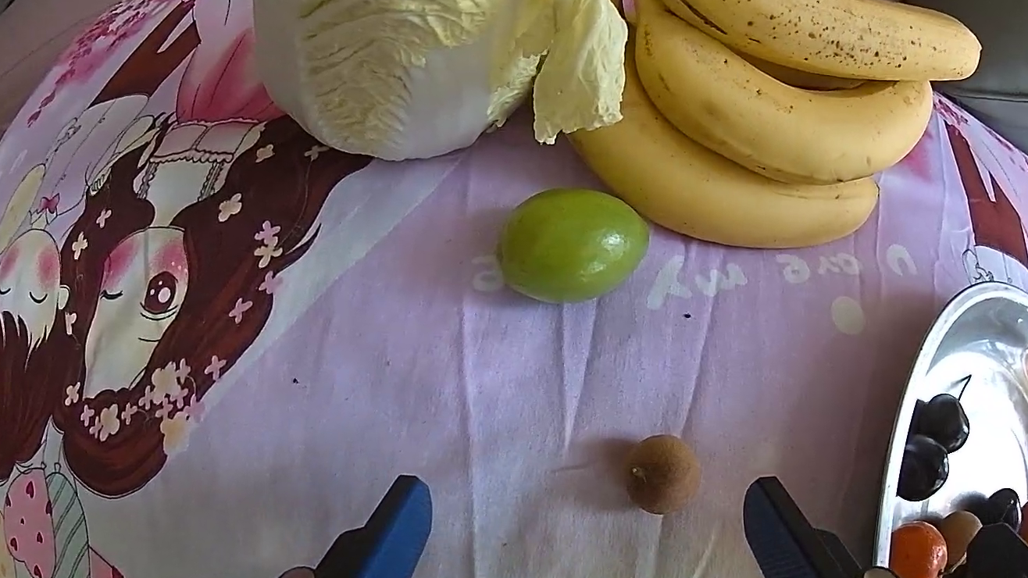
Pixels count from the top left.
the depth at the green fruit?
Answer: 15 cm
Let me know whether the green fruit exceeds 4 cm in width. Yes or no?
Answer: yes
